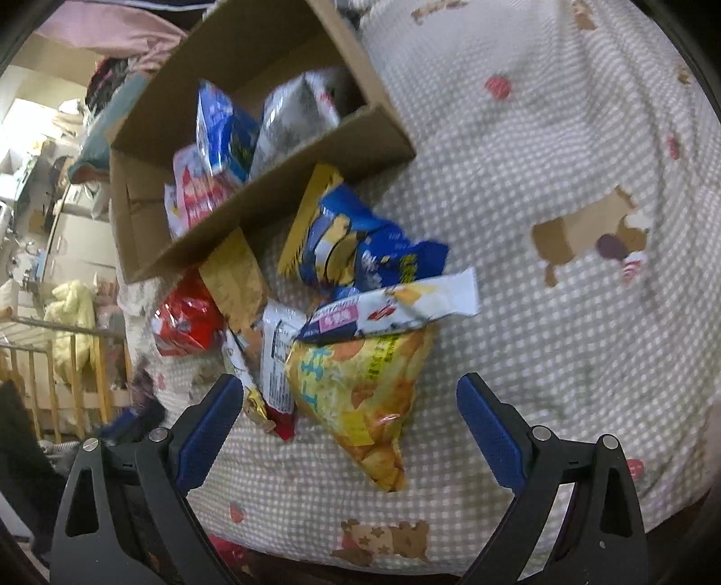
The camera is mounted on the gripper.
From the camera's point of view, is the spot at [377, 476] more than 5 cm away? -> yes
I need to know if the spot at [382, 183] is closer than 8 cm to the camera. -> no
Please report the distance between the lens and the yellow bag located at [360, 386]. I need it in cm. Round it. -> 12 cm
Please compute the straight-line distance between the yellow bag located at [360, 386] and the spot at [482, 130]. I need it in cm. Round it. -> 17 cm
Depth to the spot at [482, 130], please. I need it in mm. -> 139 mm
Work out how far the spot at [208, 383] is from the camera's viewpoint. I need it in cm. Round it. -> 24 cm
